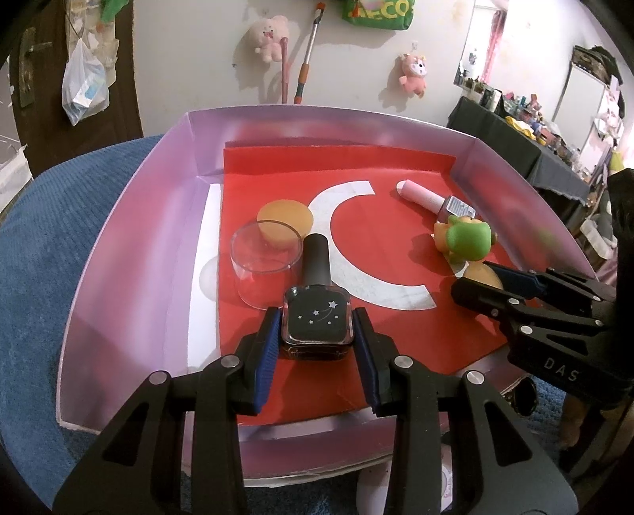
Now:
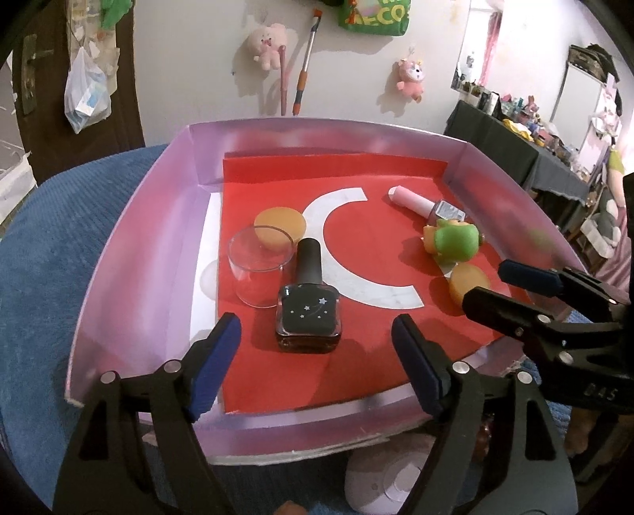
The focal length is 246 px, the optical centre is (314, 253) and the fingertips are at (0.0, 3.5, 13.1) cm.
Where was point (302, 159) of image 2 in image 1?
[307, 150]
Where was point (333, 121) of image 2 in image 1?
[338, 110]
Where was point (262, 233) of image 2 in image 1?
[266, 229]
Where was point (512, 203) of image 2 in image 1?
[520, 201]
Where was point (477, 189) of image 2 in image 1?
[485, 185]
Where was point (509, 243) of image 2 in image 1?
[517, 243]
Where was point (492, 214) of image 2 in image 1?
[500, 211]
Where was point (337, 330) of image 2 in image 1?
[349, 336]
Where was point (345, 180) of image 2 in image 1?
[352, 172]
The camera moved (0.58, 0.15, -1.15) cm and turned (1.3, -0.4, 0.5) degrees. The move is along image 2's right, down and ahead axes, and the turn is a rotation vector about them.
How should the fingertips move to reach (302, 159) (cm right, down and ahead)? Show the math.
Match in image 1: (307, 150)
Lens distortion: small
Corrected for the turn = (307, 150) rotated by (-1.3, 0.4, -0.5) degrees = (308, 157)
Disparity in x = 308 - 302 = 6 px, too small to triangulate
Depth ~ 22.2 cm
Right of the camera ~ -1.1 cm
Down from the camera ~ -9.0 cm
Offset = (right, down, depth) - fingertips = (-1.1, -9.0, 22.2) - (0.0, 3.5, 13.1) = (-1.1, -12.5, 9.1) cm
Between the fingers? no
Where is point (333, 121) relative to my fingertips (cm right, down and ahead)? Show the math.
Match in image 1: (338, 110)
Lens distortion: too large to triangulate
Depth ~ 20.4 cm
Right of the camera ~ 1.7 cm
Down from the camera ~ -12.3 cm
Offset = (right, down, depth) - fingertips = (1.7, -12.3, 20.4) - (0.0, 3.5, 13.1) = (1.7, -15.8, 7.3) cm
Between the fingers? no
